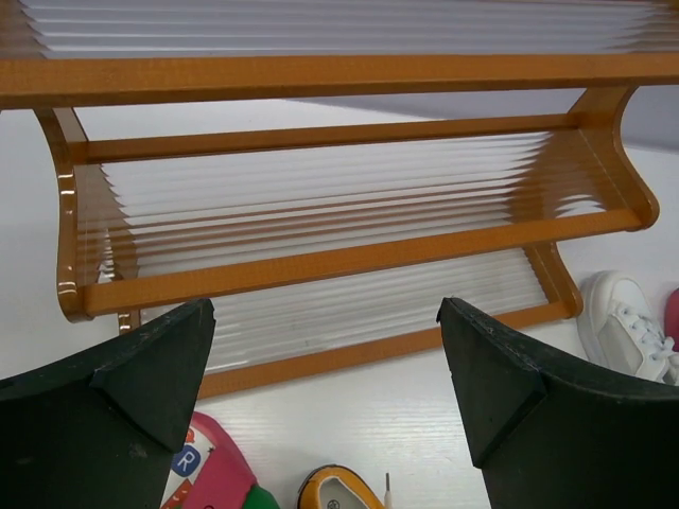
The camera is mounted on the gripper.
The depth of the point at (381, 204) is 53 cm.
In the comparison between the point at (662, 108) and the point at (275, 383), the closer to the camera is the point at (275, 383).
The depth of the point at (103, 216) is 33 cm.
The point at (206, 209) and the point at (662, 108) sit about 69 cm from each other.
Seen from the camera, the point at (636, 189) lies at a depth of 39 cm.
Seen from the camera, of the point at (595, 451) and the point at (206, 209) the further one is the point at (206, 209).
